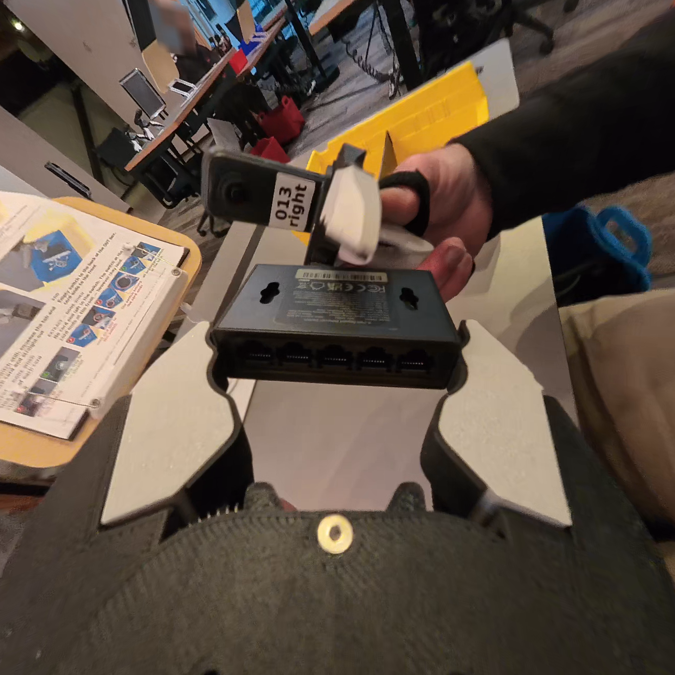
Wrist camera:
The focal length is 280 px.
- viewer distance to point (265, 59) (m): 2.9
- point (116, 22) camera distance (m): 4.8
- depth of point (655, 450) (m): 0.2
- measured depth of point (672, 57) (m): 0.2
